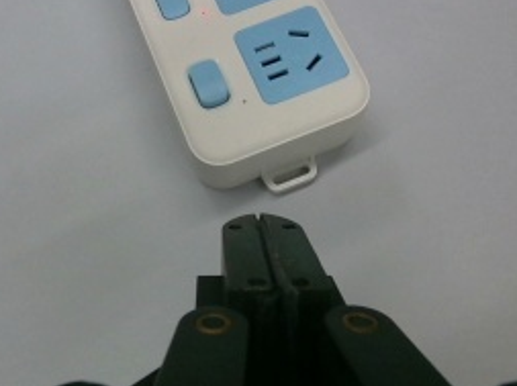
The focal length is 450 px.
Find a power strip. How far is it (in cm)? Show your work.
Pixel: (270, 88)
Edges: (170, 97), (339, 29)
Apparent span = √((339 - 170)² + (97 - 29)²) = 182 px
Real span ≈ 6.9 cm
Distance = focal length · real span / apparent span = 450 · 6.9 / 182 = 17.1 cm
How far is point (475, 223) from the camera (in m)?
0.18
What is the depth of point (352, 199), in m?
0.18
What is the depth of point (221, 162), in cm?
15.9
